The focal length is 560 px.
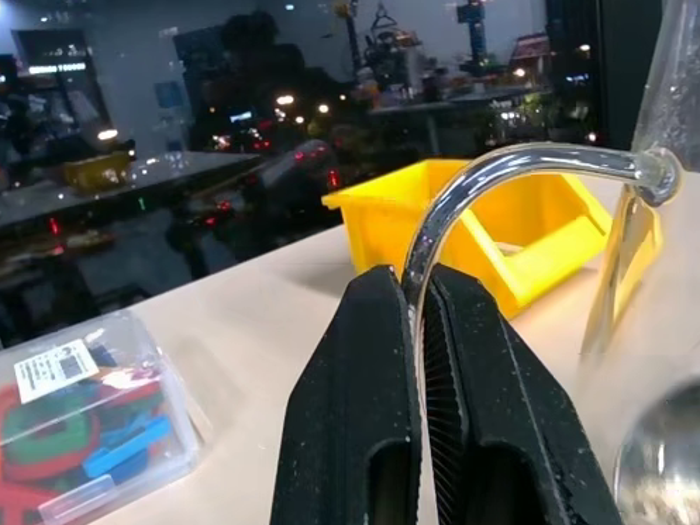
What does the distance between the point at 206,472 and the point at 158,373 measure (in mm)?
51

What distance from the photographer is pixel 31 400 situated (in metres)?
0.25

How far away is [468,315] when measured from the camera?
0.08m

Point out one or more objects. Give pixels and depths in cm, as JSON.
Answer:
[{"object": "small white label", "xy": [57, 369], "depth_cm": 27.0}]

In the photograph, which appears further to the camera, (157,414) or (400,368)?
(157,414)

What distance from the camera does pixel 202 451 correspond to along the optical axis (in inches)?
10.81

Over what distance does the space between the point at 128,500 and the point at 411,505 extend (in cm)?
22.4

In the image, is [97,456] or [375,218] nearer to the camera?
[97,456]

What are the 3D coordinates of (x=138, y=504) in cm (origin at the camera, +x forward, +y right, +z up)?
(24.6, -9.3, -10.6)

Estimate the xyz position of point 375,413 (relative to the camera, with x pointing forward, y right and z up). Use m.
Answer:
(0.062, 0.003, -0.017)

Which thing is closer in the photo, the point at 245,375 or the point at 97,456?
the point at 97,456

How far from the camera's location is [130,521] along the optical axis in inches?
9.32

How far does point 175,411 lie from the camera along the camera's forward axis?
25.9 cm

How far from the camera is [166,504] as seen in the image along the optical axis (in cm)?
24.3

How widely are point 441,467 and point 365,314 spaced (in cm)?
2.2

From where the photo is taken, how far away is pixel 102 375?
0.851ft

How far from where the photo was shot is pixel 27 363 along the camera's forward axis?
28.3 cm

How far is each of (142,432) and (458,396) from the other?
8.75 inches
